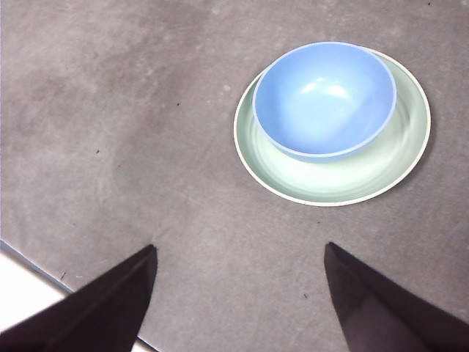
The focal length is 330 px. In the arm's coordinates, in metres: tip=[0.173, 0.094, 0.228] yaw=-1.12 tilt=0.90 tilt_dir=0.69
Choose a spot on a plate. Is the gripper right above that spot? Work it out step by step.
Plate: pixel (344, 177)
Going straight down, the gripper lands at: (303, 314)
Gap right in the image ≈ 0.052 m
Gap up in the image ≈ 0.129 m
Image right, in the arm's axes = (cos(yaw), sin(yaw)) = (cos(-1.12), sin(-1.12)) = (0.436, -0.900)
Image up, in the arm's axes = (-sin(yaw), cos(yaw)) = (0.900, 0.436)
Move = gap right · image right + gap up · image up = 0.052 · (0.436, -0.900) + 0.129 · (0.900, 0.436) = (0.139, 0.009) m
New position = tip + move = (0.173, 0.094) + (0.139, 0.009) = (0.312, 0.103) m
Distance to move = √(0.139² + 0.009²) = 0.139 m
Lined up (within 0.02 m)? 0.139 ≥ 0.02, so no
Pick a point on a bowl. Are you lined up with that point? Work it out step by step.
Bowl: pixel (324, 99)
Going straight down, the gripper lands at: (303, 314)
Gap right in the image ≈ 0.044 m
Gap up in the image ≈ 0.230 m
Image right, in the arm's axes = (cos(yaw), sin(yaw)) = (cos(-1.12), sin(-1.12)) = (0.436, -0.900)
Image up, in the arm's axes = (-sin(yaw), cos(yaw)) = (0.900, 0.436)
Move = gap right · image right + gap up · image up = 0.044 · (0.436, -0.900) + 0.230 · (0.900, 0.436) = (0.226, 0.061) m
New position = tip + move = (0.173, 0.094) + (0.226, 0.061) = (0.399, 0.155) m
Distance to move = √(0.226² + 0.061²) = 0.234 m
Lined up (within 0.02 m)? 0.234 ≥ 0.02, so no
